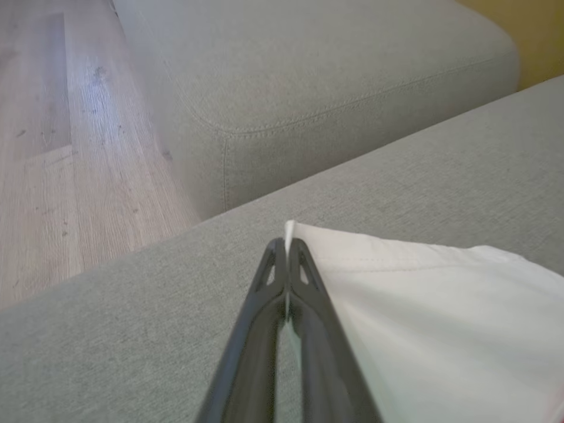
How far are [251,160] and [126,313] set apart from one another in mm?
213

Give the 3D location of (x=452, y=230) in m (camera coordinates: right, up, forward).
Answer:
(0.110, -0.012, 0.183)

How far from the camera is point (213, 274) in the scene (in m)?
0.179

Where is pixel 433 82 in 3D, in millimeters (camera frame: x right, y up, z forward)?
(205, 175, 387)

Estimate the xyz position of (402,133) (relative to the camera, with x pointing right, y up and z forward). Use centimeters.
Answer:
(16.4, 10.6, 39.2)

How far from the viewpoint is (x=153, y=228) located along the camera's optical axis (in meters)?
0.649

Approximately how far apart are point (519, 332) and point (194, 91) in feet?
1.271

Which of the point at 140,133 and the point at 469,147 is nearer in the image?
the point at 469,147

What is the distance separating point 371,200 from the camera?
8.34 inches

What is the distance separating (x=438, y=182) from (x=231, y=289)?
17.1 centimetres

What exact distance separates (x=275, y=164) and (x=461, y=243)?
0.217 metres

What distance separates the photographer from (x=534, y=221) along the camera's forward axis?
7.19 inches

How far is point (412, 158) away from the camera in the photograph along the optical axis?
9.73 inches

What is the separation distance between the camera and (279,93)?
0.340m

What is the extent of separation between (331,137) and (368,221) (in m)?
0.184

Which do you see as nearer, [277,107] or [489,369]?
[489,369]

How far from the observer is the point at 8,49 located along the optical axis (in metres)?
1.248

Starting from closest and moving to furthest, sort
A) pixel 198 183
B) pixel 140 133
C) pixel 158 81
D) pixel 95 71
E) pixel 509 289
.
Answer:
pixel 509 289 < pixel 198 183 < pixel 158 81 < pixel 140 133 < pixel 95 71

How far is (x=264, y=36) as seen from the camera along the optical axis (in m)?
0.395

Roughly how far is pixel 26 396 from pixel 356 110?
0.382 metres

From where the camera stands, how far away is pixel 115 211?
2.242 ft

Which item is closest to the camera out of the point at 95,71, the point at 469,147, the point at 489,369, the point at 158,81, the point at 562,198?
the point at 489,369
